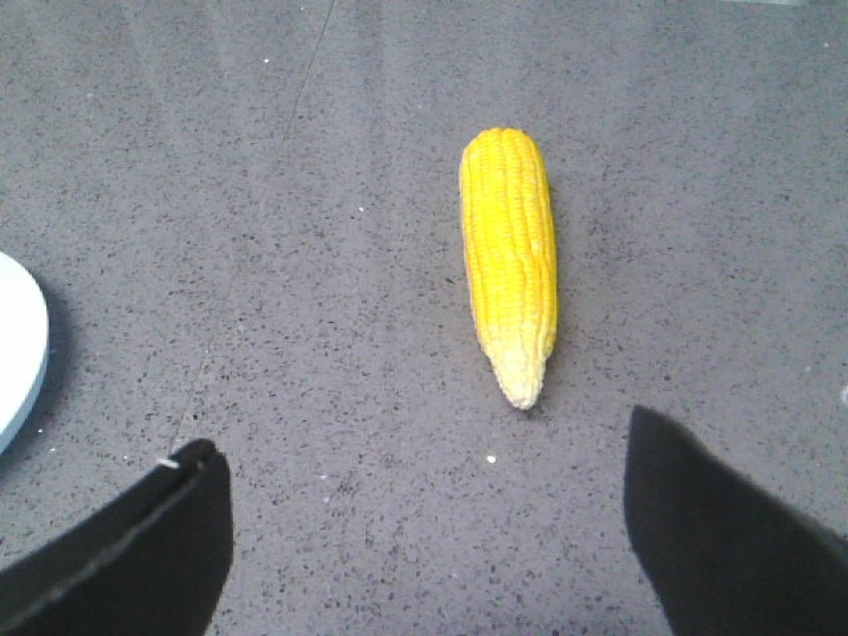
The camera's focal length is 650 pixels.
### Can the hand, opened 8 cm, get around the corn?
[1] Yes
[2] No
1

